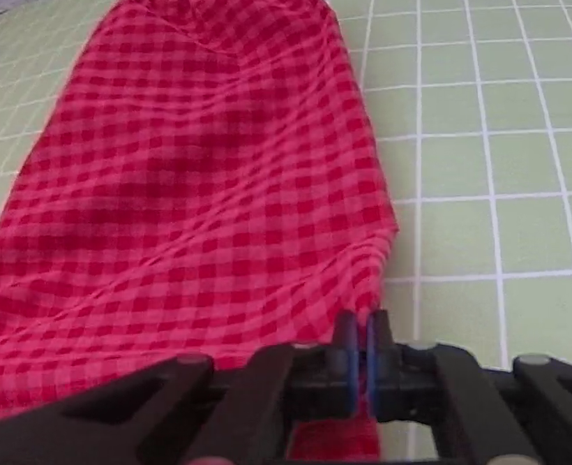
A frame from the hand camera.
How far is the point at 288,356 from where the picture was taken? A rough figure will do.
Answer: The depth is 10 centimeters.
Determine the distance from the point at 528,314 to the point at 153,416. A rough figure will do.
Answer: Roughly 18 centimeters.
How much distance separates the camera from the point at 552,347? A rough figure will do.
Answer: The depth is 20 centimeters.
